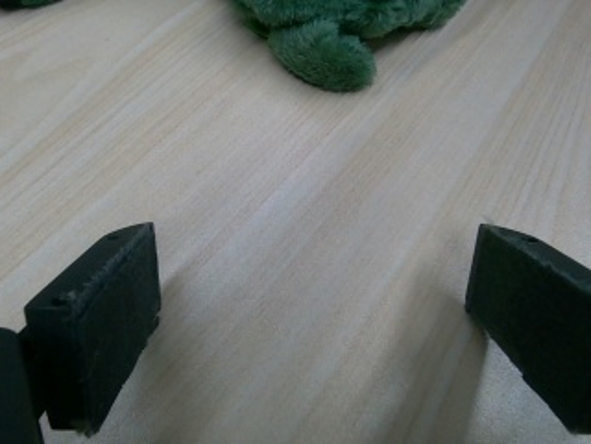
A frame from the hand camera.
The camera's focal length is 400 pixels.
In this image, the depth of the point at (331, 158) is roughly 12.7 cm.
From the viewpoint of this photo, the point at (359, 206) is 11.9 cm away.
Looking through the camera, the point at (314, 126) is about 13.2 cm away.
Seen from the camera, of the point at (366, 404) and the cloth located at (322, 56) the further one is the cloth located at (322, 56).
